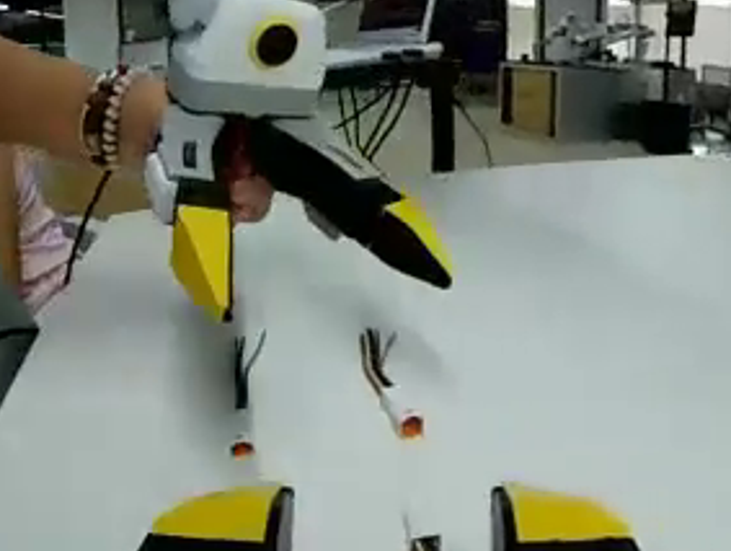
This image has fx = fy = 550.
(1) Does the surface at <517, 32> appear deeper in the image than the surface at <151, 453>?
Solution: Yes
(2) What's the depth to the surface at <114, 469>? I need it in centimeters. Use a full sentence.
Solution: From the viewpoint of this photo, the surface at <114, 469> is 20.4 cm away.
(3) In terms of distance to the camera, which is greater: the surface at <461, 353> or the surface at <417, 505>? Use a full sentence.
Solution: Of the surface at <461, 353> and the surface at <417, 505>, the camera is farther from the surface at <461, 353>.
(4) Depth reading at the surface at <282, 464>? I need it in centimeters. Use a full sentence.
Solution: The surface at <282, 464> appears at a camera distance of 21.1 cm.
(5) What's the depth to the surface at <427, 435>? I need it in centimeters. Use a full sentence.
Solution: The surface at <427, 435> has a depth from the camera of 22.4 cm.
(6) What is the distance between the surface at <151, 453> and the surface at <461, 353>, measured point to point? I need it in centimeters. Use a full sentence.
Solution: The 3D distance between the surface at <151, 453> and the surface at <461, 353> comes to 16.3 cm.
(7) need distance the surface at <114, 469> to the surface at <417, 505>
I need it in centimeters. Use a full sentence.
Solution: The distance separating the surface at <114, 469> and the surface at <417, 505> is roughly 12.6 cm.
